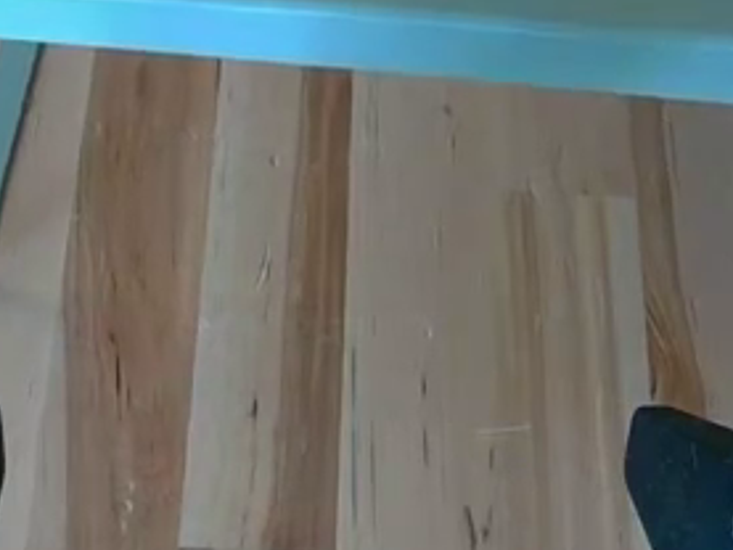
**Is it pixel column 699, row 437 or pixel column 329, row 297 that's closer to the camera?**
pixel column 699, row 437

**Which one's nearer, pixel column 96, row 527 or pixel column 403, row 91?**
pixel column 96, row 527

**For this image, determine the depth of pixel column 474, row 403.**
25.6 cm

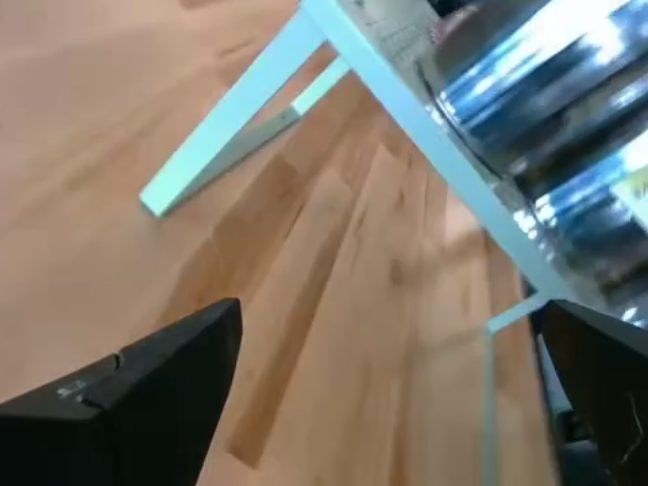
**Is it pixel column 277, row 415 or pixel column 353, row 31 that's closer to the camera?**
pixel column 353, row 31

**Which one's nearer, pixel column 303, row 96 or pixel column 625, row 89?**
pixel column 625, row 89

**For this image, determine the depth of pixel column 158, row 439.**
7.2 cm

